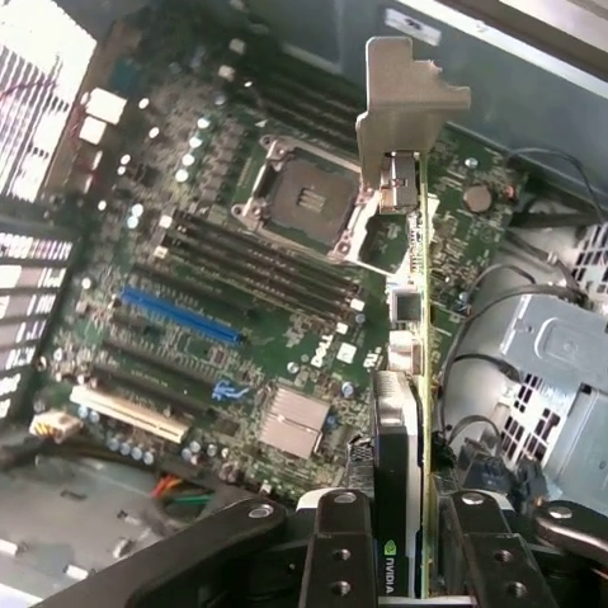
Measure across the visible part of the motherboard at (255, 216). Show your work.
True span ≈ 30.8 cm
Edges: (190, 462), (297, 59)
Span in the image = √((297 − 190)² + (462 − 59)²) = 417 px
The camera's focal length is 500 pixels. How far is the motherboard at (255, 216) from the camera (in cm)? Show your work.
Depth = focal length × true span ÷ span in the image = 500 × 30.8 ÷ 417 = 36.9 cm
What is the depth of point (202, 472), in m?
0.369
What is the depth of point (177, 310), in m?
0.366
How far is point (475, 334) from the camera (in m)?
0.389
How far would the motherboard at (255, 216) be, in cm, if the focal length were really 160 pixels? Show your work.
Depth = focal length × true span ÷ span in the image = 160 × 30.8 ÷ 417 = 11.8 cm
